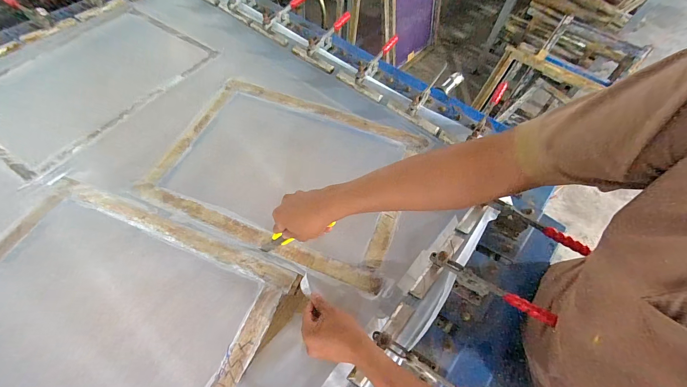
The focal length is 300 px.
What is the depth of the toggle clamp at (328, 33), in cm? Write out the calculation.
Edge pixels: (307, 53), (350, 15)
Real span ≈ 16.8 cm
Apparent span = √((350 - 307)² + (53 - 15)²) = 57 px
Depth = focal length × real span / apparent span = 300 × 16.8 / 57 = 88.4 cm
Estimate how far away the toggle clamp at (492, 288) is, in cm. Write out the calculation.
Edge pixels: (430, 255), (555, 325)
Real span ≈ 25.1 cm
Apparent span = √((555 - 430)² + (325 - 255)²) = 143 px
Depth = focal length × real span / apparent span = 300 × 25.1 / 143 = 52.7 cm
